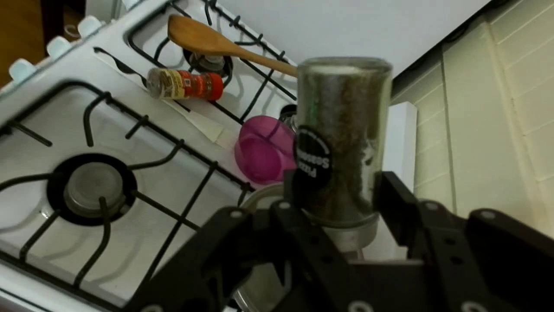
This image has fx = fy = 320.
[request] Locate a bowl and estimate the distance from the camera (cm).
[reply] [259, 191], 38.2 cm
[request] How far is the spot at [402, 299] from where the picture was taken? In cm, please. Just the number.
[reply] 8.3
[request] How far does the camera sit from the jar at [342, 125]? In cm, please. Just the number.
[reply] 13.3
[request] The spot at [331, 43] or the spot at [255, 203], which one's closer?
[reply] spot at [255, 203]
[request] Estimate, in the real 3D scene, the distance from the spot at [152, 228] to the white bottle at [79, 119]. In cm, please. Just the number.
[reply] Not in this picture.
